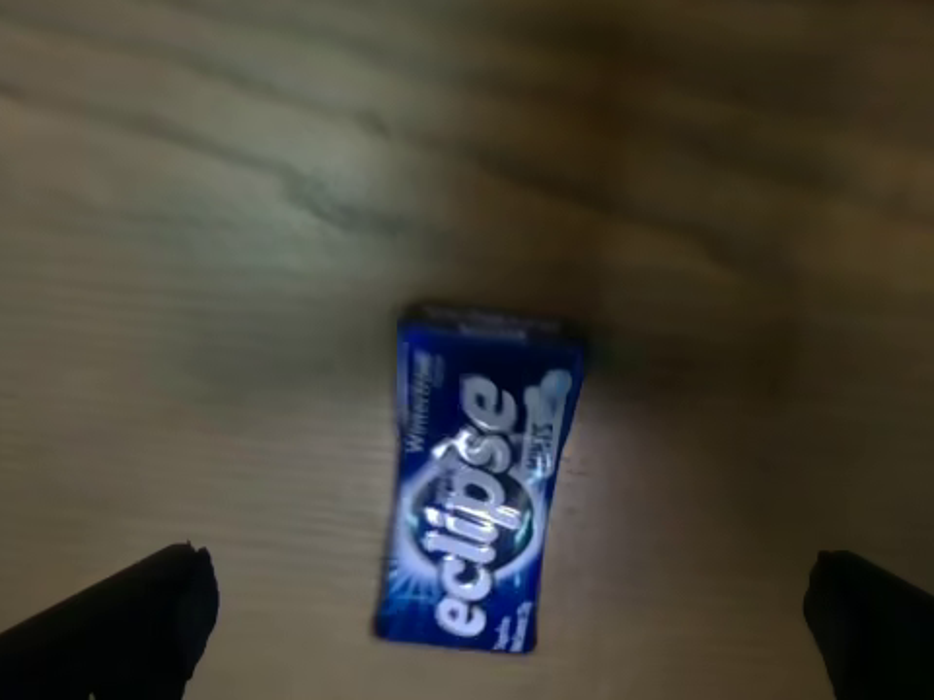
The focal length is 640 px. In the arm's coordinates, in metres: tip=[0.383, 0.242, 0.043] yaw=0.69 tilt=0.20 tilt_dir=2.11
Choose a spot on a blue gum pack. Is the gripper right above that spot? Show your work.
Blue gum pack: pixel (479, 477)
Going straight down, the gripper lands at: (517, 466)
Error right in the image ≈ -0.008 m
Error up in the image ≈ -0.001 m
Image right, in the arm's axes = (cos(yaw), sin(yaw)) = (cos(0.69), sin(0.69)) = (0.771, 0.637)
Image up, in the arm's axes = (-sin(yaw), cos(yaw)) = (-0.637, 0.771)
Move = error right × image right + error up × image up = -0.008 × (0.771, 0.637) + (-0.001) × (-0.637, 0.771) = (-0.006, -0.006) m
Goal = tip + move = (0.383, 0.242) + (-0.006, -0.006) = (0.377, 0.236) m
Distance to move = √((-0.006)² + (-0.006)²) = 0.008 m
Lined up (within 0.02 m)? 0.008 < 0.02, so yes
